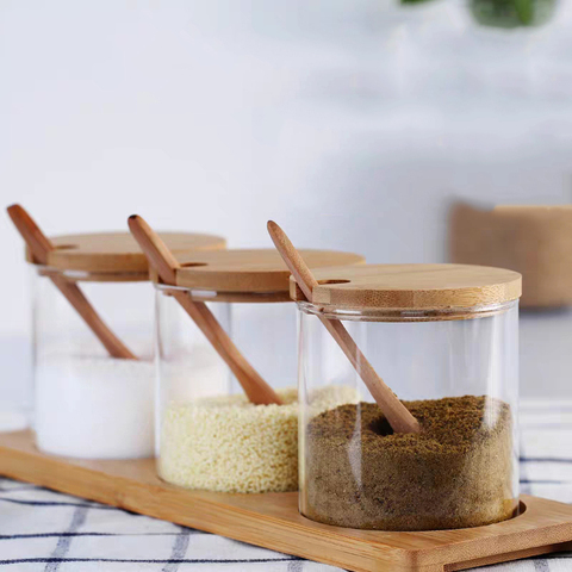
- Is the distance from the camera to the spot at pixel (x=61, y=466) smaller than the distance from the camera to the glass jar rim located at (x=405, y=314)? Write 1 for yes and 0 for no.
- 0
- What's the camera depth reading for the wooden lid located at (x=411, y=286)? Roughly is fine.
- The wooden lid located at (x=411, y=286) sits about 64 cm away.
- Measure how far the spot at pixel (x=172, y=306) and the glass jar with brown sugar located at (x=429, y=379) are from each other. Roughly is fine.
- Straight line: 14 cm.
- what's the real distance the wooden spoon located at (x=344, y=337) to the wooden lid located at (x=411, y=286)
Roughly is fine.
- The distance is about 4 cm.
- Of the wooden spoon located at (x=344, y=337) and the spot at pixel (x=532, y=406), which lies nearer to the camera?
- That would be the wooden spoon located at (x=344, y=337).
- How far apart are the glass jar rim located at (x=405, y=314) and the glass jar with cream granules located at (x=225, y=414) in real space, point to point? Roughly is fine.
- Approximately 11 cm.
